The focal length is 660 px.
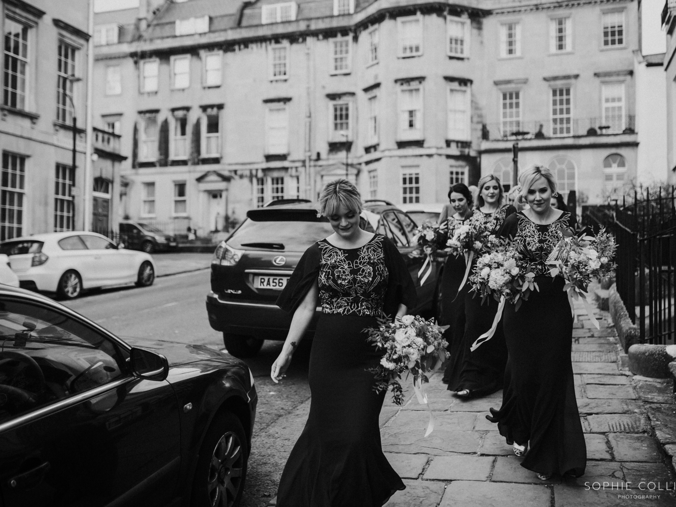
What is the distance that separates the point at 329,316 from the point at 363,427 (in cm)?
63

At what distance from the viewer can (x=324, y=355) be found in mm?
3606

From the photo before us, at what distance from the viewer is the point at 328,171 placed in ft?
117

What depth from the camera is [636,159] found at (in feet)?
99.7

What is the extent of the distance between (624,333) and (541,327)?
3.49m

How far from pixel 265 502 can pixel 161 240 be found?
29920 mm

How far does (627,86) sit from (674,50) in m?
16.9

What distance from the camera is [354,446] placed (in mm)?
3363

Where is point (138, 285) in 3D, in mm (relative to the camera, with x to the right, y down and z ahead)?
(-5448, 866, 18089)

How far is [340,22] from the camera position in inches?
1390

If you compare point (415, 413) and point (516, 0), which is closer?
point (415, 413)

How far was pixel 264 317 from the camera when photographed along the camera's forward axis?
22.9 feet

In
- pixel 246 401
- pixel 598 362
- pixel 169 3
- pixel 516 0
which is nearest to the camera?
pixel 246 401

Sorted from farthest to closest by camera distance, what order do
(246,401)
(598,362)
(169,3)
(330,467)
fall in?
(169,3), (598,362), (246,401), (330,467)

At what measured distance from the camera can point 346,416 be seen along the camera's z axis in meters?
3.44

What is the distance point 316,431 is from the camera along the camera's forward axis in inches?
137

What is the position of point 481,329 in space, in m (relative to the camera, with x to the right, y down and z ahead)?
(1.36, 0.73, 6.25)

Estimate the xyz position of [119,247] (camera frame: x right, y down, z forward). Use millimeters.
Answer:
(-5759, -154, 17483)

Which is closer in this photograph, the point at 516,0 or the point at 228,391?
the point at 228,391

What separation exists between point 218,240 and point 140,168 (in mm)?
7558

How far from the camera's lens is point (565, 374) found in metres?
4.27

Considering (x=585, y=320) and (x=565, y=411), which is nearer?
(x=565, y=411)

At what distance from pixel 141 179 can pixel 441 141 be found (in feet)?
60.7
